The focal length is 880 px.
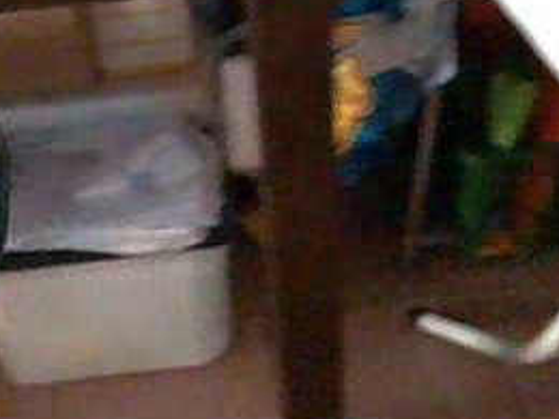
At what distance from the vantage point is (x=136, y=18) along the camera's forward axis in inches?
43.55

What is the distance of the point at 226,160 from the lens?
1.09 metres

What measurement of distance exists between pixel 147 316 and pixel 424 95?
0.41 metres

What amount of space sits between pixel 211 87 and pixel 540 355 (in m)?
0.50

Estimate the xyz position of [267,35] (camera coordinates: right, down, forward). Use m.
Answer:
(-0.008, -0.126, 0.619)

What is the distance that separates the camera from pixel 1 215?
3.87 inches

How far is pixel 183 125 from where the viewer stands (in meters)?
1.08

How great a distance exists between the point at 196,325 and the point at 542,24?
754 millimetres

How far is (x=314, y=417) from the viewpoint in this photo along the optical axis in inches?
35.14

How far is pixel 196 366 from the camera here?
1.12 meters

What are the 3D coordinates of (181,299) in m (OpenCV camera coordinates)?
(-0.114, 0.103, 1.031)

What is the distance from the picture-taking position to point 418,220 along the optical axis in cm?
117.9

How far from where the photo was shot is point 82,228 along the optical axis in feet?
3.13

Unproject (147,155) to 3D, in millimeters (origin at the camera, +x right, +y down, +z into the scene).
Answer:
(-155, -65, 1023)

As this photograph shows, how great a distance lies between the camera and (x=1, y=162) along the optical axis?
3.79 inches
